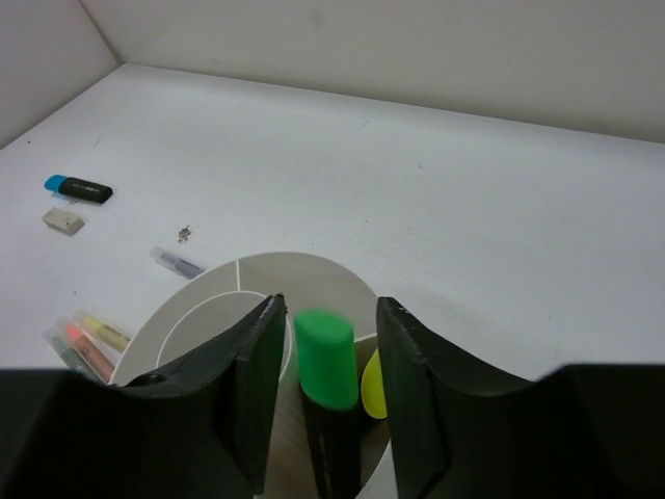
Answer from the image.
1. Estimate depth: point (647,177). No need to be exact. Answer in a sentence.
The depth of point (647,177) is 323 millimetres.
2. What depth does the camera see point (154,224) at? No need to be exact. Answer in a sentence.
Point (154,224) is at a depth of 436 millimetres.
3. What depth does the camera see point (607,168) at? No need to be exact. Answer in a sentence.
From the viewpoint of this photo, point (607,168) is 338 millimetres away.
